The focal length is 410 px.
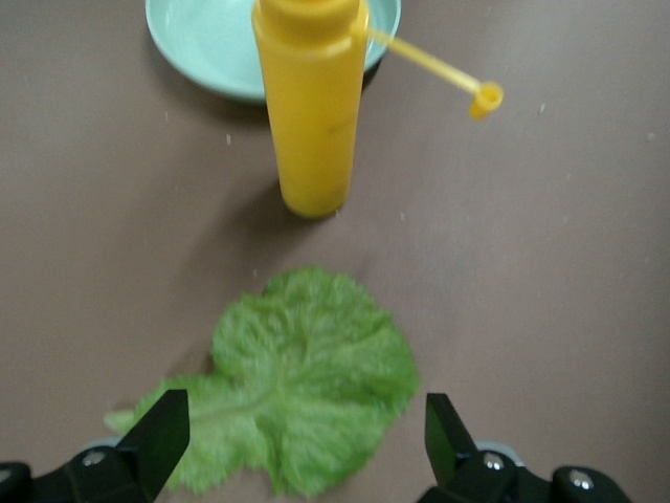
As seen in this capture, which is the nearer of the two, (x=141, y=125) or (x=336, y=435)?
(x=336, y=435)

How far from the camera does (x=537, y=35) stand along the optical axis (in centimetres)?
35.6

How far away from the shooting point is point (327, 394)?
22.7 centimetres

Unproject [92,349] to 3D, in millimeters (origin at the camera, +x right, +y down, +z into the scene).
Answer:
(-145, 57, 238)

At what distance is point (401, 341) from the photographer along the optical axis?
24.1 centimetres

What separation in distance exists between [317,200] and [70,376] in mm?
178

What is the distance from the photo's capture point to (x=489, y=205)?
0.289 meters

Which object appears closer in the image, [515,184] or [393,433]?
[393,433]

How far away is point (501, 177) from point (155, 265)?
0.250 metres

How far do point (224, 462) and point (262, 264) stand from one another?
11.6cm

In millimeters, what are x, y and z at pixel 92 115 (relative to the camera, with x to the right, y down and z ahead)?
(-183, -103, 300)

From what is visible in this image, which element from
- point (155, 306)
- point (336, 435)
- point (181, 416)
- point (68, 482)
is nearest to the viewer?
point (68, 482)

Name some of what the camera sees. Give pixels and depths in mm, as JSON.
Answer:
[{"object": "lettuce leaf", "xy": [305, 378], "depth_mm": 229}]

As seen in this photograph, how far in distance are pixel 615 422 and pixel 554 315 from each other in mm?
69

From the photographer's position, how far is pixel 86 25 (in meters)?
0.333

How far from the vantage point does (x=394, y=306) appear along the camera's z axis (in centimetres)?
25.8

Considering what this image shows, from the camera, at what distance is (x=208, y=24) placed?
1.082ft

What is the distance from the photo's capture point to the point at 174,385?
0.730 feet
